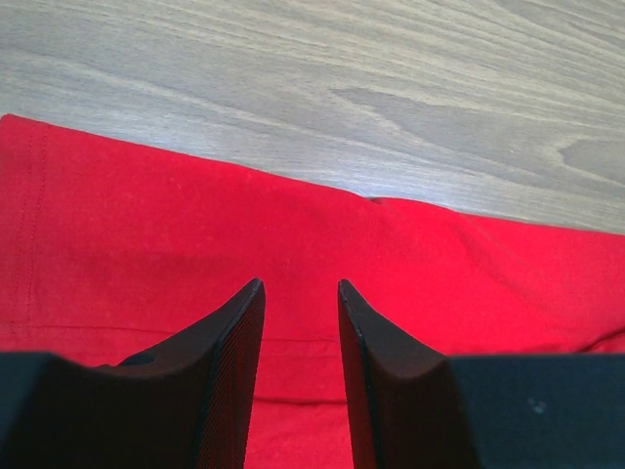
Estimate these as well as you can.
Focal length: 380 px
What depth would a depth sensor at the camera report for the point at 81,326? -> The camera is 8.1 in from the point at 81,326.
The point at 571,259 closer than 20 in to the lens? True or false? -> true
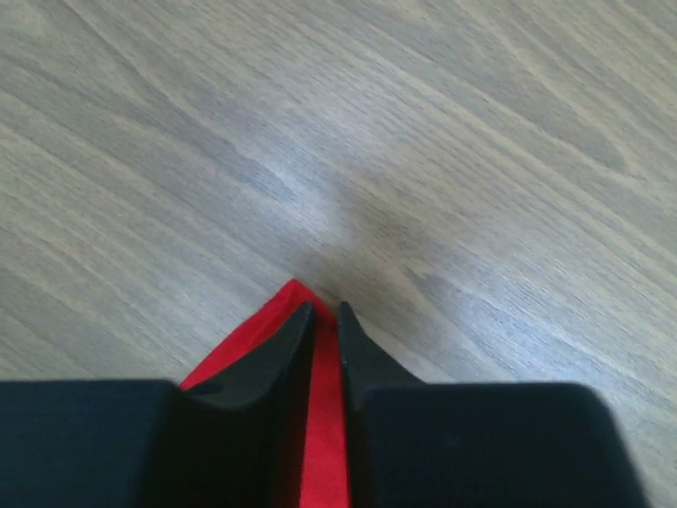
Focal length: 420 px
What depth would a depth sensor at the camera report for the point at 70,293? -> The camera is 6.3 in from the point at 70,293.
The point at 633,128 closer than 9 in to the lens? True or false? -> true
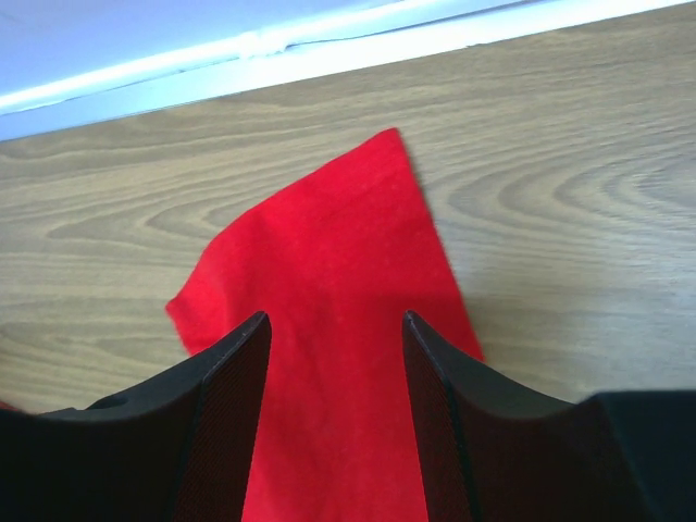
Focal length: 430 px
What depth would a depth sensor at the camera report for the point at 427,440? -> The camera is 4.1 in from the point at 427,440.
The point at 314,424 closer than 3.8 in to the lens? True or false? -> false
